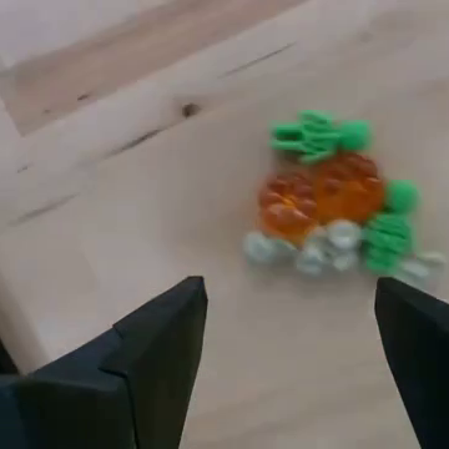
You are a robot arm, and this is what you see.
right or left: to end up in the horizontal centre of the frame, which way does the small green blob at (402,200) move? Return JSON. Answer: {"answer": "left"}
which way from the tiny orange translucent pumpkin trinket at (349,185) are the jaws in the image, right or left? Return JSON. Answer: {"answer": "left"}
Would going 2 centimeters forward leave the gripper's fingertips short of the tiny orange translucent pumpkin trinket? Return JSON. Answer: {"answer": true}
